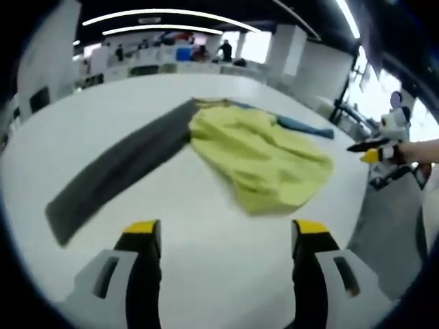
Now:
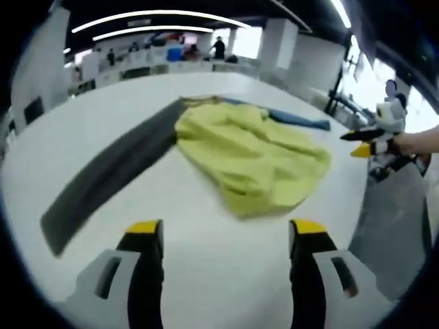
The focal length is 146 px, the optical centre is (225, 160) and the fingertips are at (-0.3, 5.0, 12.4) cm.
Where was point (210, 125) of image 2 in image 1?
[222, 126]
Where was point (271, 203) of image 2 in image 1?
[279, 201]
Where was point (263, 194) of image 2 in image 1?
[271, 193]
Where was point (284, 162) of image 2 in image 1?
[290, 166]
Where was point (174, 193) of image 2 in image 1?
[188, 189]
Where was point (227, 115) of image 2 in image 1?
[237, 118]
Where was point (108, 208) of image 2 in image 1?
[118, 201]
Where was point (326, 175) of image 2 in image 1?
[329, 180]
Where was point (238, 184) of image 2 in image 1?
[250, 182]
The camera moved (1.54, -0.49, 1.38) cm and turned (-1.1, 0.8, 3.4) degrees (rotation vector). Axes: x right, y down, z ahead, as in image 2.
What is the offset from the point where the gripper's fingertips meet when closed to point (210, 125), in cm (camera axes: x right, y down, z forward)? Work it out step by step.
Same point in image 1: (222, 126)
Lens distortion: small
Corrected for the turn = (222, 126) rotated by (1.1, -0.8, -3.4) degrees = (218, 123)
Disparity in x = 218 - 210 = 8 px, too small to triangulate
Estimated depth: about 28.2 cm
Right of the camera: about -3.0 cm
Down from the camera: about -7.0 cm
Offset = (right, down, depth) - fingertips = (-3.0, -7.0, 28.2) - (-0.3, 5.0, 12.4) = (-2.7, -12.0, 15.8) cm
Is that point where the fingertips would close? no
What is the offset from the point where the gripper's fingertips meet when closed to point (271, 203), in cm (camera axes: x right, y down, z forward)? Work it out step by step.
Same point in image 1: (279, 201)
Lens distortion: small
Corrected for the turn = (279, 201) rotated by (1.1, -0.8, -3.4) degrees = (279, 195)
Disparity in x = 279 - 271 = 8 px, too small to triangulate
Estimated depth: about 17.2 cm
Right of the camera: about 5.8 cm
Down from the camera: about 5.4 cm
Offset = (right, down, depth) - fingertips = (5.8, 5.4, 17.2) - (-0.3, 5.0, 12.4) = (6.1, 0.4, 4.8) cm
Is that point where the fingertips would close? no
